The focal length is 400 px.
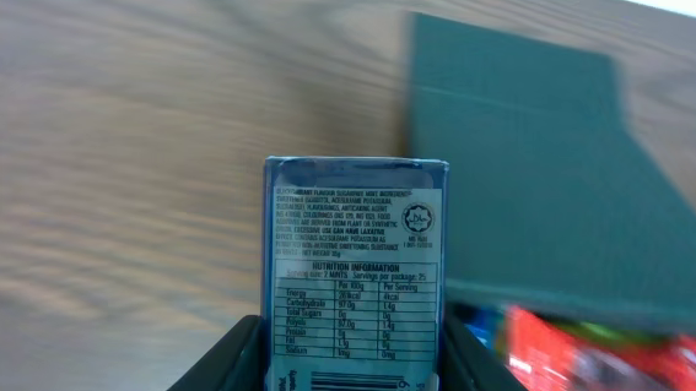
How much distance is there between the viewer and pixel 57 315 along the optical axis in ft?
0.730

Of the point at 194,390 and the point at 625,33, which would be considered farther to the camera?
the point at 625,33

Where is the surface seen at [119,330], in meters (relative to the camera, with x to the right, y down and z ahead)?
(-0.131, 0.077, 0.225)

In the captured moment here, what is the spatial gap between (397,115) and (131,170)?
18.9 cm

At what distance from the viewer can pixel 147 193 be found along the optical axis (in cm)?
25.3

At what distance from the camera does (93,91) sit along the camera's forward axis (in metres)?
0.269

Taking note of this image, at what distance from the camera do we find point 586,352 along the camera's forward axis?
8.15 inches

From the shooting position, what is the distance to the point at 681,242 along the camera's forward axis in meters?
0.251

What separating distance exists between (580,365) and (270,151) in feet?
0.730

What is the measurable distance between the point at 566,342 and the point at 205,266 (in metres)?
0.208

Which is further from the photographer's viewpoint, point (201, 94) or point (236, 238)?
point (201, 94)

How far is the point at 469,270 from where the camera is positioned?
7.95 inches

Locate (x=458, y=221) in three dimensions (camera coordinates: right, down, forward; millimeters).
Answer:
(63, 15, 227)

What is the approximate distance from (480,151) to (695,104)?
245mm

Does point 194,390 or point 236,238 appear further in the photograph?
point 236,238

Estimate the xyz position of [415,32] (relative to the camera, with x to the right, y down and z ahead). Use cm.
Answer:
(5.6, -13.7, 33.4)

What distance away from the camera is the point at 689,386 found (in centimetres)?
21.3

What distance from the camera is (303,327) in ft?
0.257

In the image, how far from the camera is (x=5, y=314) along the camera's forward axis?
218mm

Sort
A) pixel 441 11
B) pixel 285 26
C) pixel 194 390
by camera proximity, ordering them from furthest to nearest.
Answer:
pixel 441 11, pixel 285 26, pixel 194 390

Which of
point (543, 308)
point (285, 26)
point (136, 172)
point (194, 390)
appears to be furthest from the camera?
point (285, 26)

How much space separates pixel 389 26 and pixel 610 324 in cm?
26.4

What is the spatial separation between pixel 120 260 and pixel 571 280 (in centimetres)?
25.6
